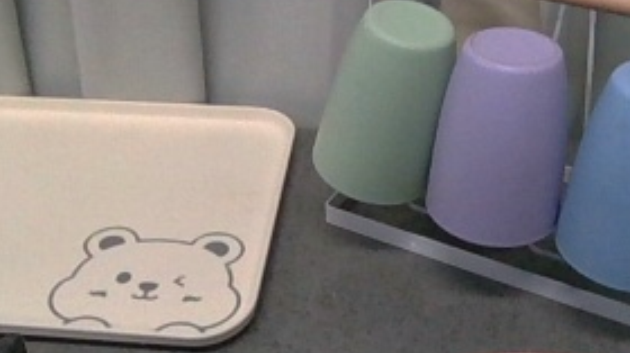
- Is the purple cup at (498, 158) narrow enough to fit between gripper fingers opened all the way to 3 cm? Return JSON.
- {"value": false}
- Without touching the camera, which way should the purple cup be moved sideways so that it's centred horizontally in the frame? Return JSON.
- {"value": "left"}
